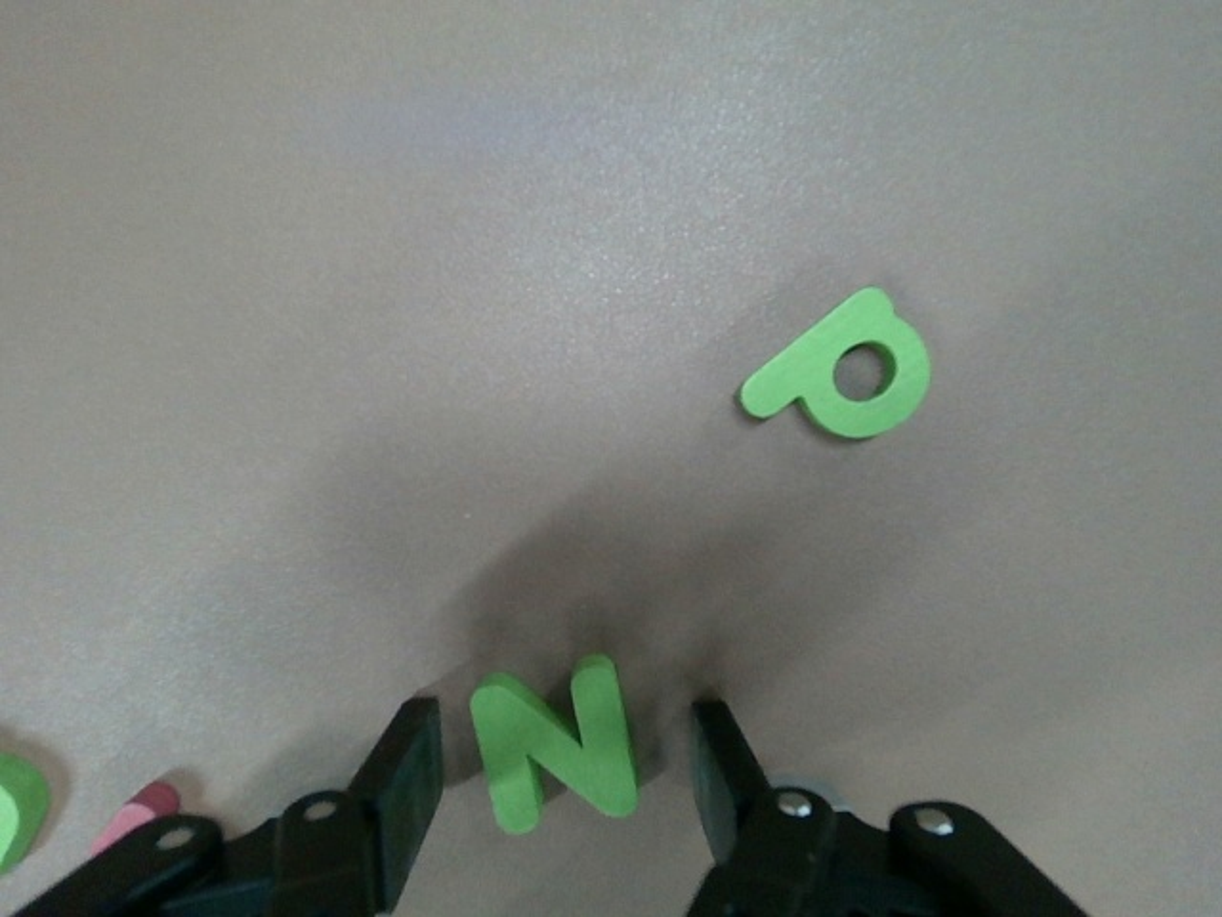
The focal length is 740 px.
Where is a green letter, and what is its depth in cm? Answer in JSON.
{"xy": [524, 736], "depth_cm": 14.5}
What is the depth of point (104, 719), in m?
0.154
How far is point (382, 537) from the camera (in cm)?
14.8
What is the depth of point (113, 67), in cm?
13.8
